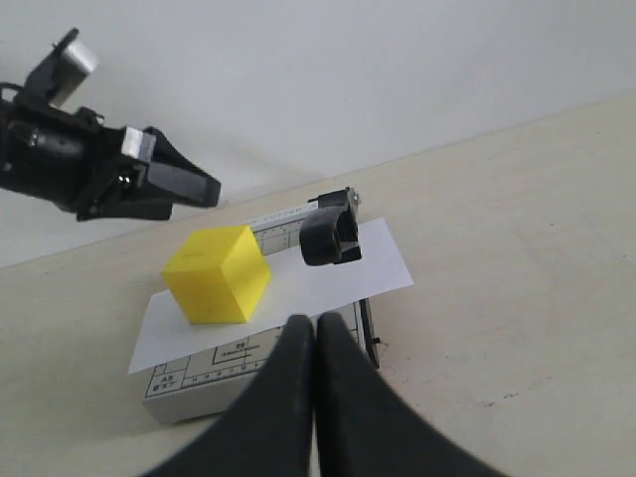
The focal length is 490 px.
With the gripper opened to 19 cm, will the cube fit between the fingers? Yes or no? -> yes
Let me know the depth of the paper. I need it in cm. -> 43.7 cm.
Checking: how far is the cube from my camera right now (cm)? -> Somewhere near 39.8 cm.
